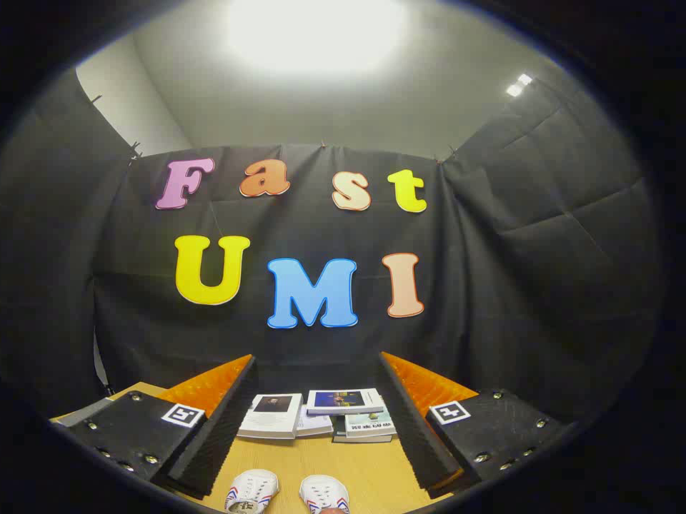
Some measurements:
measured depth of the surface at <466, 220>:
38.4 inches
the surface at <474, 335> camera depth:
30.3 inches
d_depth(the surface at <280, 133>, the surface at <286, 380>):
60.9 inches
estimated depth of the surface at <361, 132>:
91.1 inches
